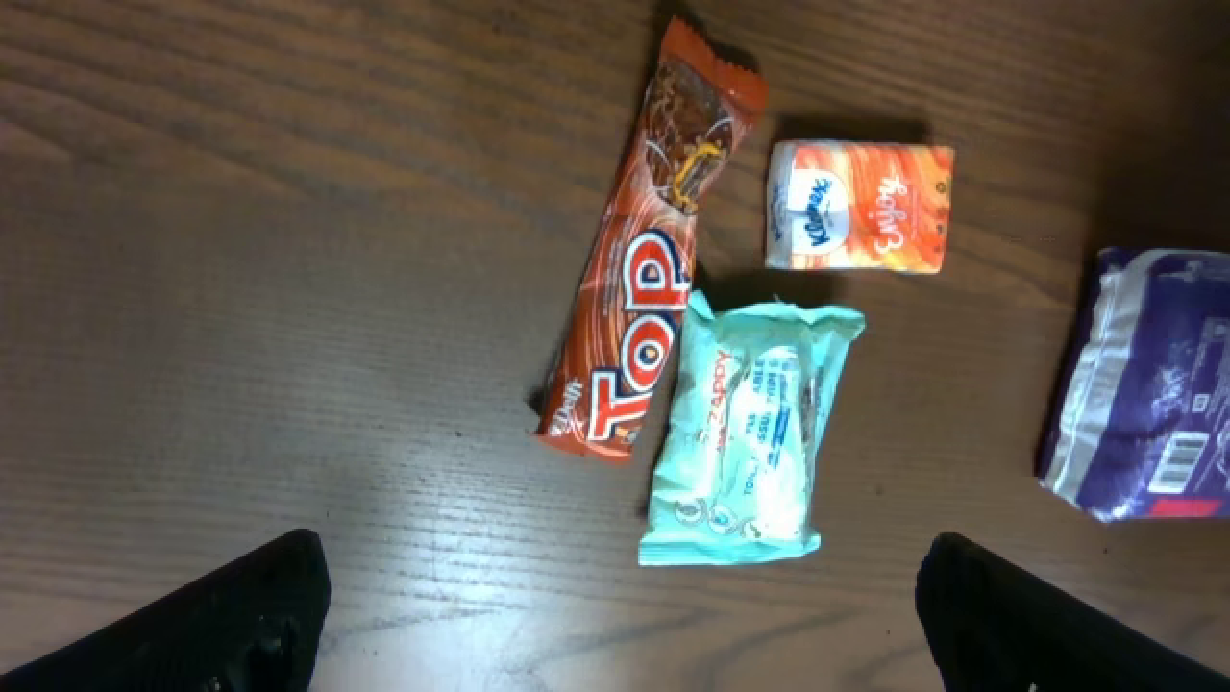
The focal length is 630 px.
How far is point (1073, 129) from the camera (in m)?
0.292
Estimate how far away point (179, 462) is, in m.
0.252
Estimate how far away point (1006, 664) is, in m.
0.076
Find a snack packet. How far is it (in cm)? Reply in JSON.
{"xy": [702, 106], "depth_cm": 23.6}
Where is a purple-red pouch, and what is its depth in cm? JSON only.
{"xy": [1134, 464], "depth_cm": 28.9}
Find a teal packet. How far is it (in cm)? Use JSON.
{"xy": [762, 352], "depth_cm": 25.5}
